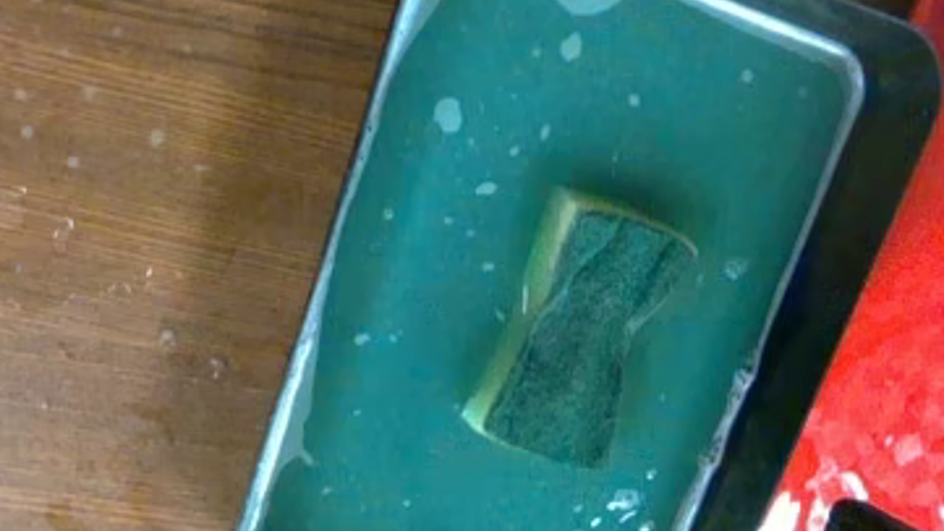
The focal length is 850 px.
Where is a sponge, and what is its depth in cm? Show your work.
Position in the image: (607, 265)
Opposite edges: (531, 451), (629, 212)
Span in pixels = sqrt((629 - 531)**2 + (451 - 212)**2) = 258 px
Real span ~ 9.7 cm
Depth = focal length * real span / span in pixels = 850 * 9.7 / 258 = 32.0 cm
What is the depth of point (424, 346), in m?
0.313
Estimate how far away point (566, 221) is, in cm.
30.3
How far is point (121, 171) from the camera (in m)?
0.289
